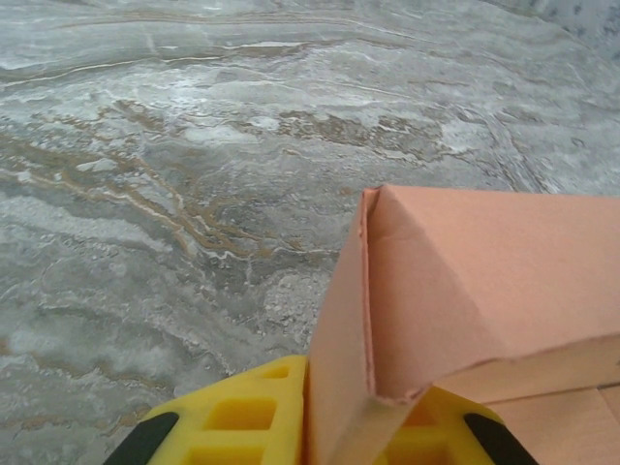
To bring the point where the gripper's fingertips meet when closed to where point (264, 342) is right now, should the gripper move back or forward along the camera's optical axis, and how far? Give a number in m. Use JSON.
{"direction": "forward", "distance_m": 0.055}

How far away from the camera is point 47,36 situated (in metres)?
0.222

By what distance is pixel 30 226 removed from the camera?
0.494 feet

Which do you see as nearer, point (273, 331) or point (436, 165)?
point (273, 331)

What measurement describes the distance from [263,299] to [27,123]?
143 mm

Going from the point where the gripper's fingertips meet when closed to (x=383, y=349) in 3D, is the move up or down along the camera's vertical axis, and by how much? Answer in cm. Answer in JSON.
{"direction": "up", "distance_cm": 1.7}

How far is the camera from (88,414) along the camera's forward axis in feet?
0.390

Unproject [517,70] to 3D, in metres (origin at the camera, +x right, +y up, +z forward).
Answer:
(0.203, 0.163, 0.377)

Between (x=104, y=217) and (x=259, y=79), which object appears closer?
(x=104, y=217)

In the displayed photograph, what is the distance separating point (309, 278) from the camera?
170 mm

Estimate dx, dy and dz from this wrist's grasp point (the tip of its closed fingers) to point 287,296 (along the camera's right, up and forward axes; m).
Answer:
(-0.013, 0.008, 0.069)

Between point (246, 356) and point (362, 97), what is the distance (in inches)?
7.93

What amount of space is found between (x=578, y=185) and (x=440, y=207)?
26.5 centimetres

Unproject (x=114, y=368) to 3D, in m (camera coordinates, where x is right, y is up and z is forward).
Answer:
(-0.068, -0.046, 0.129)

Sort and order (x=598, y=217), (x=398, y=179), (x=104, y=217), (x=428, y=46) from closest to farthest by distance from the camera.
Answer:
1. (x=598, y=217)
2. (x=104, y=217)
3. (x=398, y=179)
4. (x=428, y=46)

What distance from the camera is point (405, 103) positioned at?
282 millimetres

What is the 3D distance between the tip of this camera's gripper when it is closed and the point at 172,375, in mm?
66

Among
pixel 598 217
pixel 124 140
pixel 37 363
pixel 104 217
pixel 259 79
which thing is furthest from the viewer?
pixel 259 79

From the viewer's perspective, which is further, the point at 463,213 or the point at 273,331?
the point at 273,331

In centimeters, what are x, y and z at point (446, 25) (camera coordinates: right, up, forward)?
(13.9, 22.0, 39.9)

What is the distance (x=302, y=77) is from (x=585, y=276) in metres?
0.239

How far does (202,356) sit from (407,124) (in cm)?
20.5

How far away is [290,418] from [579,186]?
30.0 centimetres

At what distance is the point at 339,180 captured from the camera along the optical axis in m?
0.213

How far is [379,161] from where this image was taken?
0.764ft

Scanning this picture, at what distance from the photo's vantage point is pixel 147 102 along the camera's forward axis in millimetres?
211

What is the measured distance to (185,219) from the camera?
0.172m
